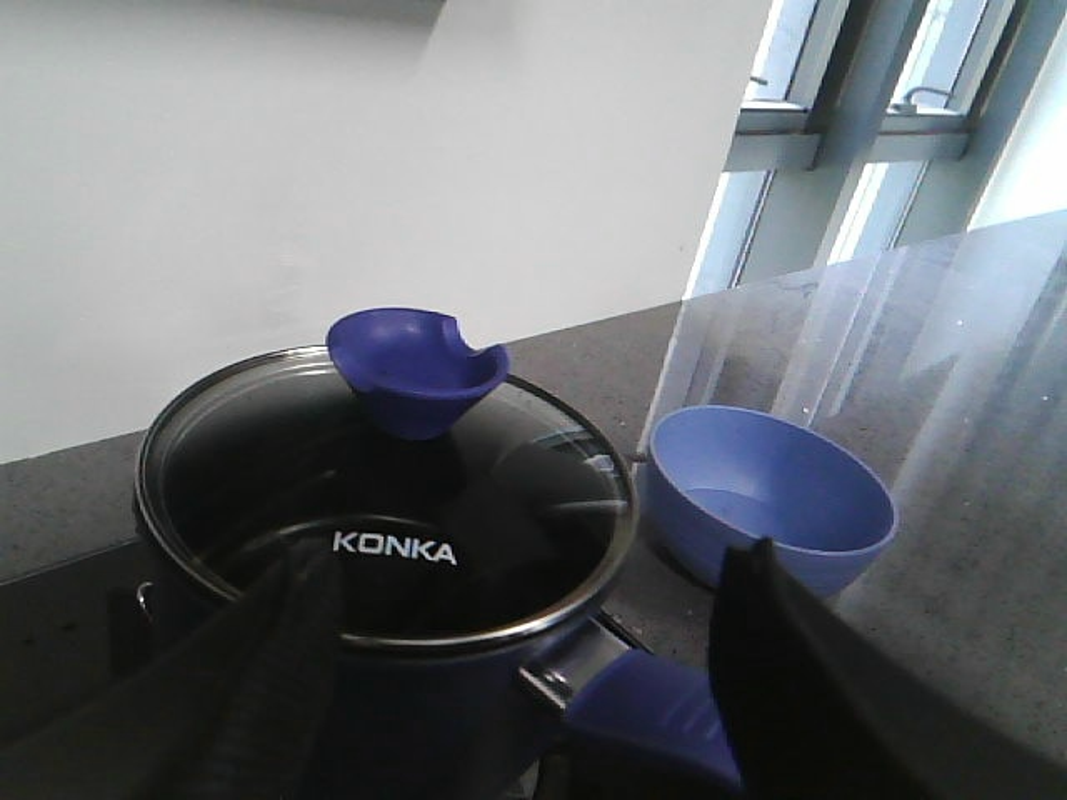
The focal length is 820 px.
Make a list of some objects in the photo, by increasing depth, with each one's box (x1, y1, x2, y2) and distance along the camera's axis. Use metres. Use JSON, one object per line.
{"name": "blue plastic bowl", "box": [327, 308, 510, 440], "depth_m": 0.284}
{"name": "blue plastic bowl", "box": [642, 405, 897, 597], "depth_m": 0.566}

